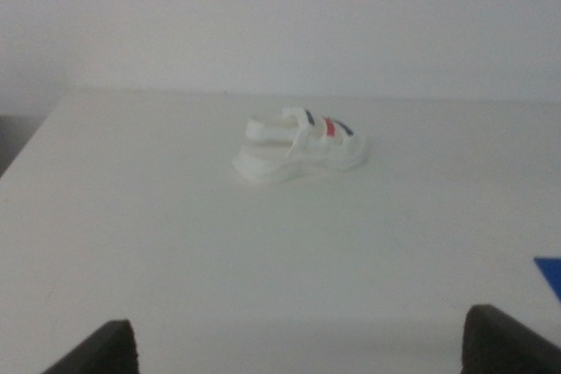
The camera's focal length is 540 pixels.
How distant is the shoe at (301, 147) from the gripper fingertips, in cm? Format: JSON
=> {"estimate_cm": 35.4}
